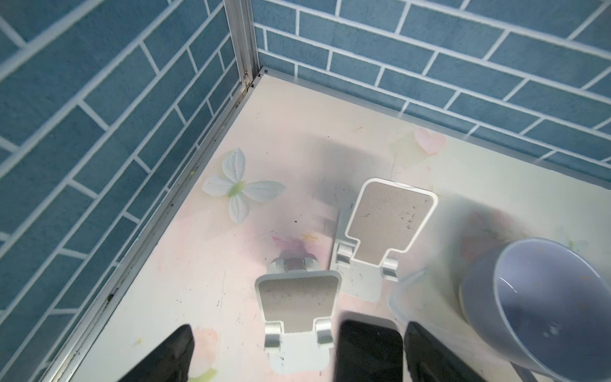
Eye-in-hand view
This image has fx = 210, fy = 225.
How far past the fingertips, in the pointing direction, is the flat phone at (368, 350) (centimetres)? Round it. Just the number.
9
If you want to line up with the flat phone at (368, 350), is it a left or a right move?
right
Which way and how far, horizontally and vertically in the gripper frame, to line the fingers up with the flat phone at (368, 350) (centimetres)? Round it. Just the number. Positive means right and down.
(8, 16)
